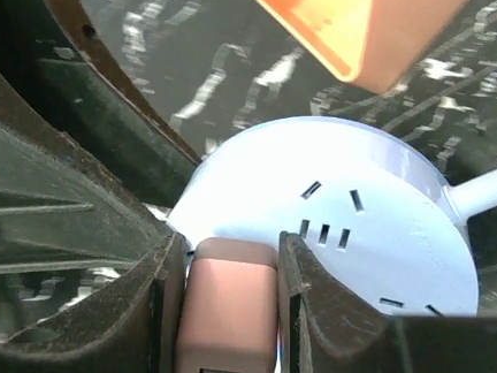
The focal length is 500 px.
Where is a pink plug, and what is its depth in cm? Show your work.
Pixel: (227, 326)
Edges: (177, 337), (276, 347)
Apparent size = √((276 - 177)² + (347 - 337)²) = 100 px
Physical size ≈ 2.5 cm
Depth = focal length · physical size / apparent size = 500 · 2.5 / 100 = 12.5 cm
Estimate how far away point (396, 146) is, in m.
0.149
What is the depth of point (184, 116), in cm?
36.0
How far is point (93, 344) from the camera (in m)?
0.069
